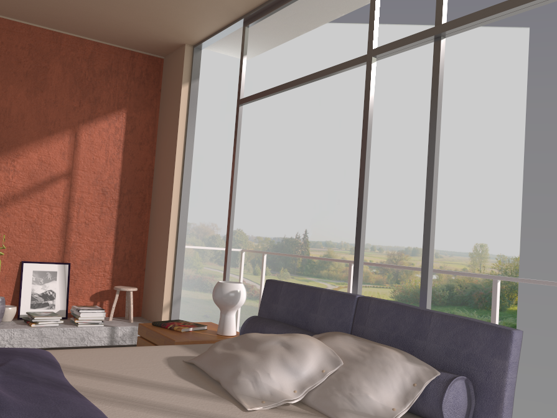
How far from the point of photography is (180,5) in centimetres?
473

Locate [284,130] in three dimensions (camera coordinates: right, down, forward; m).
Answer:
(0.25, -3.21, 22.69)

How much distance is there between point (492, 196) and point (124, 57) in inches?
739

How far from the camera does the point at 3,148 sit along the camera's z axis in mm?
5217

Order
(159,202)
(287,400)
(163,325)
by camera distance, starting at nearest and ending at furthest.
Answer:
1. (287,400)
2. (163,325)
3. (159,202)

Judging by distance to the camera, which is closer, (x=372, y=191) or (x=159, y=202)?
(x=159, y=202)

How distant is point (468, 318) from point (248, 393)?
3.02 feet

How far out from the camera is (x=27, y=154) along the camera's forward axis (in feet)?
17.5

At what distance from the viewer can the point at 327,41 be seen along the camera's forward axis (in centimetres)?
2278

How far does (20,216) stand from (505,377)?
185 inches

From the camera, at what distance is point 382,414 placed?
197cm

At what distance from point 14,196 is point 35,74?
123 centimetres

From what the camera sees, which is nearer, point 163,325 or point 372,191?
point 163,325

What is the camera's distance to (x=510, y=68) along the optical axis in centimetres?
2199

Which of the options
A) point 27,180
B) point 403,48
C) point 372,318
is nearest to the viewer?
point 372,318

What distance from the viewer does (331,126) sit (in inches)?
887

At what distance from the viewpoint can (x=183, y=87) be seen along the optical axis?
565 centimetres

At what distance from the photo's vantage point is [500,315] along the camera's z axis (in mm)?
21420

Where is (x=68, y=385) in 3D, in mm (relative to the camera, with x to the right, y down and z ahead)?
(-814, 687, 2125)

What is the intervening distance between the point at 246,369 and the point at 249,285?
801 inches

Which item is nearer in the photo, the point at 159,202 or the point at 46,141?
the point at 46,141

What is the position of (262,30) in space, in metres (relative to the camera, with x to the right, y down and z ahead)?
(-0.15, -1.68, 5.18)

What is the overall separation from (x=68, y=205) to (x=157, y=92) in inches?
62.6
